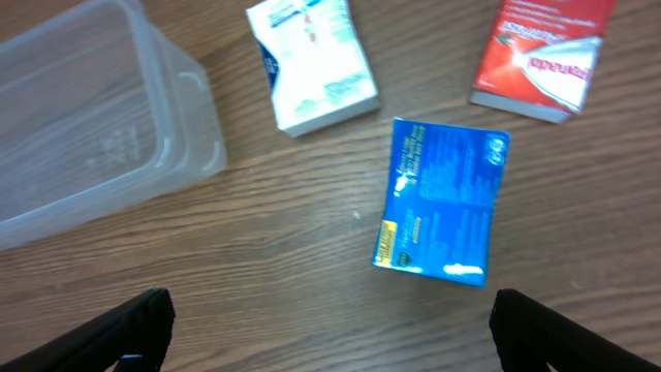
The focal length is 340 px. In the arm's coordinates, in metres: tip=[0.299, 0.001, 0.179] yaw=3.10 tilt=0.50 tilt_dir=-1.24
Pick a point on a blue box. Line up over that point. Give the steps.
Blue box: pixel (448, 158)
Going straight down, the gripper lands at: (372, 235)
Gap right in the image ~ 0.056 m
Gap up in the image ~ 0.060 m
Image right, in the arm's axes = (cos(yaw), sin(yaw)) = (cos(3.10), sin(3.10)) = (-0.999, 0.042)
Image up, in the arm's axes = (-sin(yaw), cos(yaw)) = (-0.042, -0.999)
Move = gap right * image right + gap up * image up = 0.056 * (-0.999, 0.042) + 0.060 * (-0.042, -0.999) = (-0.058, -0.058) m
New position = tip + move = (0.299, 0.001) + (-0.058, -0.058) = (0.241, -0.057) m
Length of the move = sqrt((-0.058)**2 + (-0.058)**2) = 0.082 m
Already lined up (within 0.02 m)? 0.082 >= 0.02, so no
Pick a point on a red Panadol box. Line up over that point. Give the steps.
Red Panadol box: pixel (535, 70)
Going straight down, the gripper lands at: (372, 235)
Gap right in the image ~ 0.114 m
Gap up in the image ~ 0.121 m
Image right, in the arm's axes = (cos(yaw), sin(yaw)) = (cos(3.10), sin(3.10)) = (-0.999, 0.042)
Image up, in the arm's axes = (-sin(yaw), cos(yaw)) = (-0.042, -0.999)
Move = gap right * image right + gap up * image up = 0.114 * (-0.999, 0.042) + 0.121 * (-0.042, -0.999) = (-0.119, -0.116) m
New position = tip + move = (0.299, 0.001) + (-0.119, -0.116) = (0.180, -0.115) m
Length of the move = sqrt((-0.119)**2 + (-0.116)**2) = 0.166 m
Already lined up (within 0.02 m)? 0.166 >= 0.02, so no
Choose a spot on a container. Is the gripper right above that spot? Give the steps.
Container: pixel (111, 137)
Going straight down, the gripper lands at: (372, 235)
Gap right in the image ~ -0.268 m
Gap up in the image ~ 0.090 m
Image right, in the arm's axes = (cos(yaw), sin(yaw)) = (cos(3.10), sin(3.10)) = (-0.999, 0.042)
Image up, in the arm's axes = (-sin(yaw), cos(yaw)) = (-0.042, -0.999)
Move = gap right * image right + gap up * image up = -0.268 * (-0.999, 0.042) + 0.090 * (-0.042, -0.999) = (0.264, -0.101) m
New position = tip + move = (0.299, 0.001) + (0.264, -0.101) = (0.563, -0.100) m
Length of the move = sqrt(0.264**2 + (-0.101)**2) = 0.283 m
Lined up (within 0.02 m)? 0.283 >= 0.02, so no
